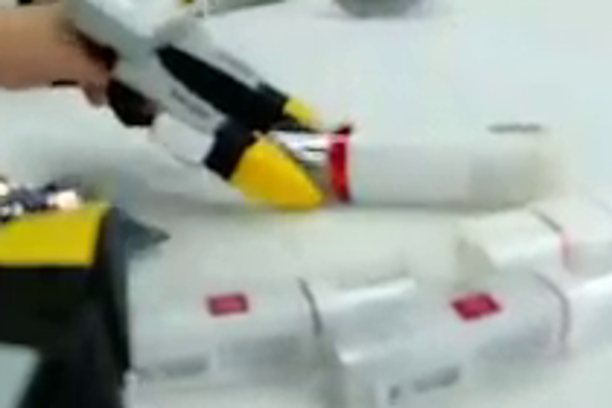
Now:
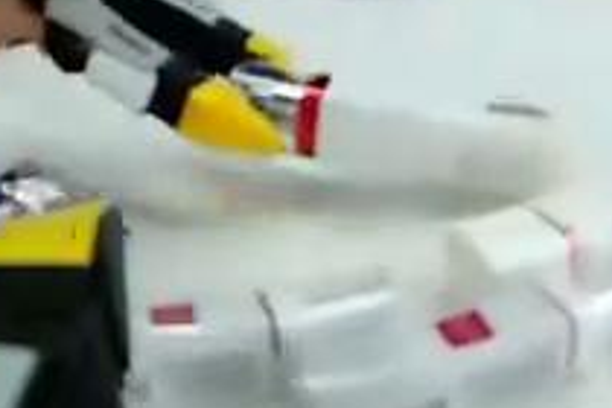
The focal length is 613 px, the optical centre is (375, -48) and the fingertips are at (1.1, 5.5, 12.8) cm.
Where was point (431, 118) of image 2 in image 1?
[442, 142]
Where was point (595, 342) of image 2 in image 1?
[587, 321]
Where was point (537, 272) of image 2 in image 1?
[534, 262]
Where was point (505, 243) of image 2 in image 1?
[507, 244]
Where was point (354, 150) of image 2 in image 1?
[378, 179]
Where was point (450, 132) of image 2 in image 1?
[459, 154]
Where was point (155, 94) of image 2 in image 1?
[212, 152]
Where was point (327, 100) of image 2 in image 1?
[352, 145]
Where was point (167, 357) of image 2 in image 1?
[222, 341]
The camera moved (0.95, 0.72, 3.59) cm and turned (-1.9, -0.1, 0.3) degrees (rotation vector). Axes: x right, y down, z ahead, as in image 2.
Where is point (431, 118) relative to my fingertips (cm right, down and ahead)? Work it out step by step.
Match in image 1: (442, 142)
Lens distortion: too large to triangulate
Estimated depth: about 28.0 cm
Right of the camera: about 2.6 cm
Down from the camera: about 7.8 cm
Offset = (right, down, depth) - fingertips = (2.6, 7.8, 28.0) - (1.1, 5.5, 12.8) = (1.5, 2.3, 15.2) cm
If I closed now, would that point be between the fingertips? no
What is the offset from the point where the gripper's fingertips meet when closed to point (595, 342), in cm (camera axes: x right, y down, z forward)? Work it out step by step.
Match in image 1: (587, 321)
Lens distortion: significant, but it mostly cancels in the depth
Without the rotation = (587, 321) rotated by (1.9, 0.1, -0.3) degrees = (586, 293)
Parallax in y = 293 - 342 = -49 px
Pixels from centre = 293 - (-48) = 341 px
Depth = (focal length * move down - pixels from centre * move ahead) / parallax = (613 * 0.72 - 341 * 3.59) / (-49) = (441.36 - 1224.19) / (-49) = -782.83 / (-49) = 16.0 cm
Right of the camera: about 7.1 cm
Down from the camera: about 12.7 cm
Offset = (right, down, depth) - fingertips = (7.1, 12.7, 16.0) - (1.1, 5.5, 12.8) = (6.0, 7.2, 3.2) cm
If I closed now, would that point be between the fingertips? no
